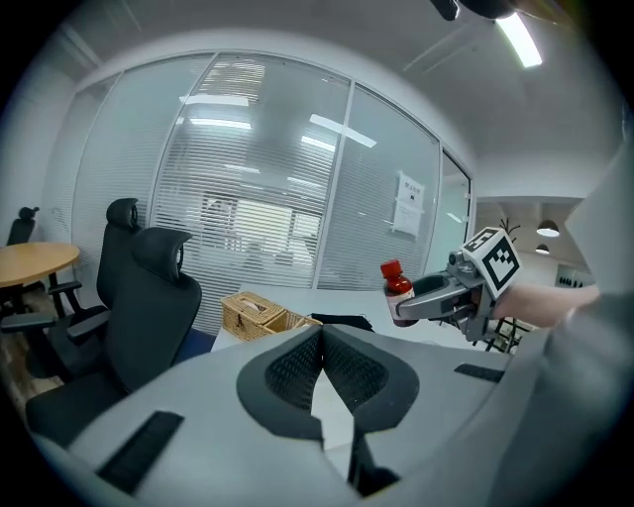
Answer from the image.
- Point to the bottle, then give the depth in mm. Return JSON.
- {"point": [396, 288], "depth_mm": 194}
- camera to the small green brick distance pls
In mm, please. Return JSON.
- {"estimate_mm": null}
